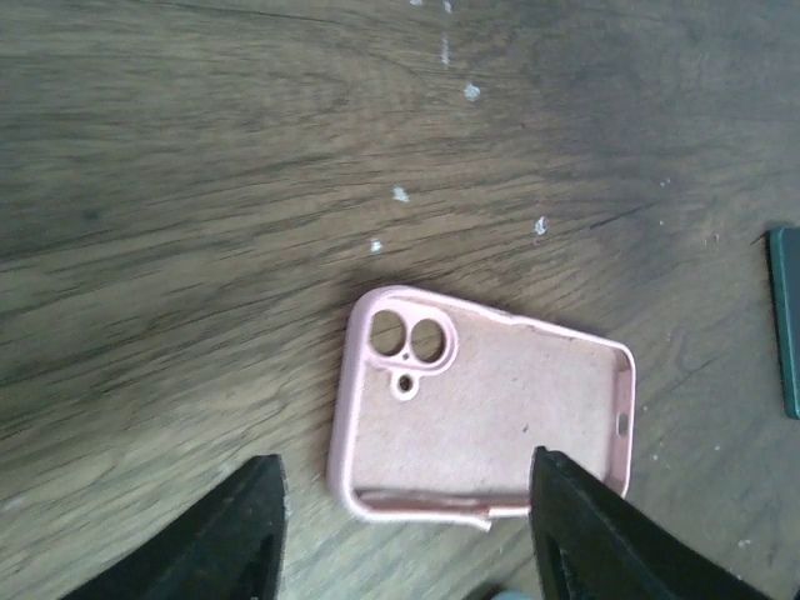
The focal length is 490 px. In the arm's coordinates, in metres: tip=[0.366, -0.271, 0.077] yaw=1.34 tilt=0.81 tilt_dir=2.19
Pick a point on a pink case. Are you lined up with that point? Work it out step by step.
Pink case: at (438, 450)
Going straight down, the gripper lands at: (286, 444)
Error right in the image: about 0.058 m
Error up in the image: about -0.007 m
Image right, in the arm's axes = (cos(yaw), sin(yaw)) = (cos(1.34), sin(1.34)) = (0.229, 0.973)
Image up, in the arm's axes = (-sin(yaw), cos(yaw)) = (-0.973, 0.229)
Move = error right * image right + error up * image up = 0.058 * (0.229, 0.973) + (-0.007) * (-0.973, 0.229) = (0.020, 0.055) m
New position = tip + move = (0.366, -0.271) + (0.020, 0.055) = (0.386, -0.216) m
Distance to move = sqrt(0.020^2 + 0.055^2) = 0.059 m
Lined up (within 0.02 m)? 0.059 >= 0.02, so no
